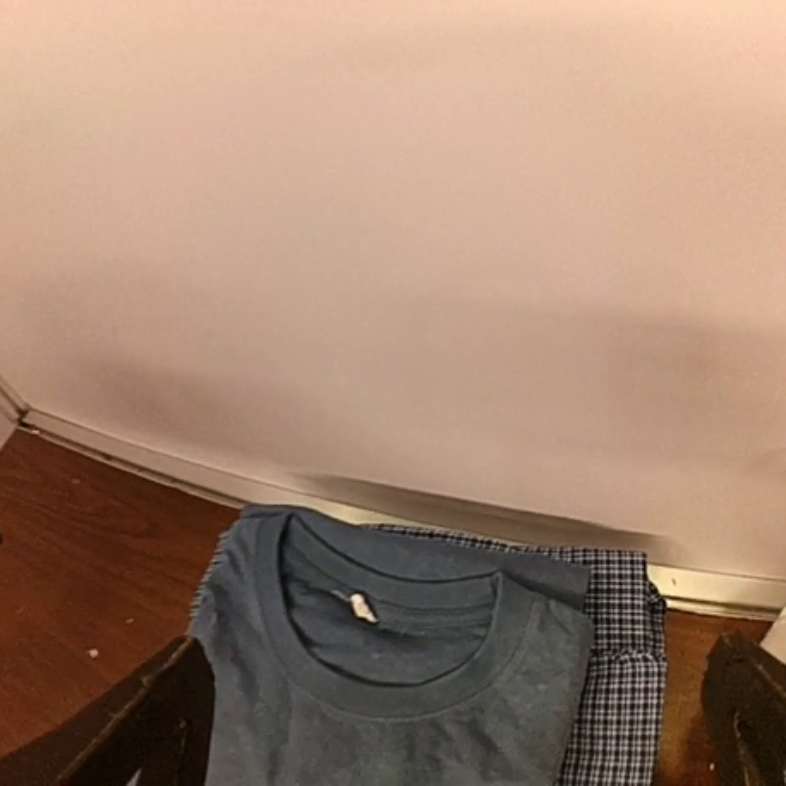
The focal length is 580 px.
Query: To put the plaid cloth at (620, 718) where the white tag at (361, 606) is, should it go right or left in the photo?
(A) left
(B) right
Result: A
Query: Is advancing the gripper 3 inches too little to take its fingertips up to the plaid cloth at (620, 718)?
(A) No
(B) Yes
Result: B
Query: If the gripper were moved 3.3 inches forward, would its fingertips pass beyond the white tag at (361, 606)?
(A) No
(B) Yes
Result: A
Query: Which vertical direction in the image takes the gripper away from the plaid cloth at (620, 718), down or up?
(A) up
(B) down
Result: A
